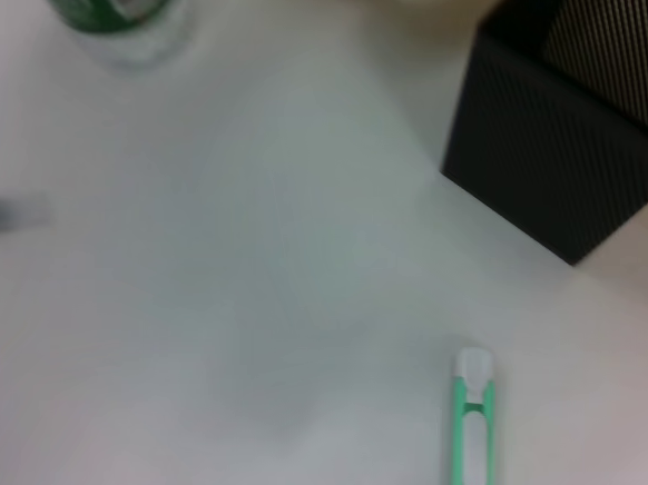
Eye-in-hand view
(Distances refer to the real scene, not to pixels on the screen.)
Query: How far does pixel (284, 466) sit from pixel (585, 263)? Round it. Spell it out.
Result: fifteen centimetres
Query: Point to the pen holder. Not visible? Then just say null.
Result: (569, 162)
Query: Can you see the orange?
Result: nope
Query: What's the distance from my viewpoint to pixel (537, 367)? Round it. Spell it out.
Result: twenty-seven centimetres
